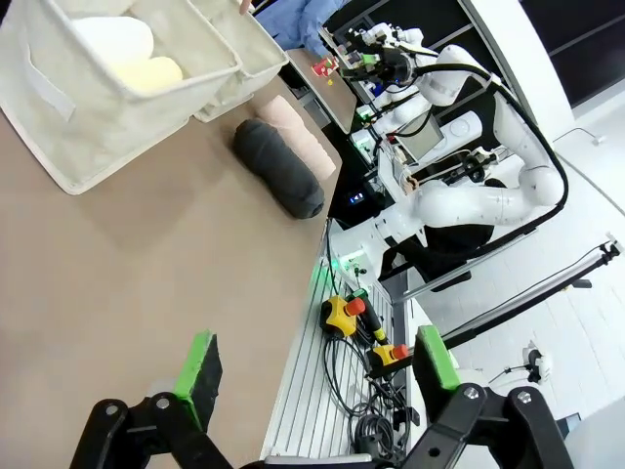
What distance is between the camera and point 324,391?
2.366ft

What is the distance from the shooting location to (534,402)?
0.08 meters

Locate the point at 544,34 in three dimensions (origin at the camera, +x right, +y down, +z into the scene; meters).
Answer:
(2.696, -2.384, 2.952)

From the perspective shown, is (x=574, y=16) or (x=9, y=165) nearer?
(x=9, y=165)

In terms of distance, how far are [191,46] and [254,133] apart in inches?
7.19

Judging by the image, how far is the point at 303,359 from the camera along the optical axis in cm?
72.0

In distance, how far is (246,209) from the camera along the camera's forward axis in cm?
55.1

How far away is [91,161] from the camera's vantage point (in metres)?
0.28

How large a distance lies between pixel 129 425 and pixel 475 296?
2.92 m

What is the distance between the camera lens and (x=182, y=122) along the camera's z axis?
49.0 centimetres

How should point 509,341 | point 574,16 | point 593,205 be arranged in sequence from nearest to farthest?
1. point 509,341
2. point 593,205
3. point 574,16

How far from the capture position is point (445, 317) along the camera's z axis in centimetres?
267.9

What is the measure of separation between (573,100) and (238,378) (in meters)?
4.71

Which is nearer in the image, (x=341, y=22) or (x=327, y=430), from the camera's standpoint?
(x=327, y=430)

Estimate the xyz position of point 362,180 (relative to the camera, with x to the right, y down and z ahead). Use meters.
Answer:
(0.322, -0.380, 2.188)

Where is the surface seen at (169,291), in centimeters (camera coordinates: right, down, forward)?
(-15.3, 5.5, 35.7)

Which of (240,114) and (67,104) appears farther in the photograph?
(240,114)

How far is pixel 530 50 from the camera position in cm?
310.2

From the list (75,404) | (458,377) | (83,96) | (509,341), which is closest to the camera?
(458,377)

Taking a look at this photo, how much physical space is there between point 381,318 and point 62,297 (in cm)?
102.6

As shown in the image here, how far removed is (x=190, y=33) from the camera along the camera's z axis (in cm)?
45.4

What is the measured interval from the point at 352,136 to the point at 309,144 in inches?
54.61

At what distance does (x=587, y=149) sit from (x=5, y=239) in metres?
4.25
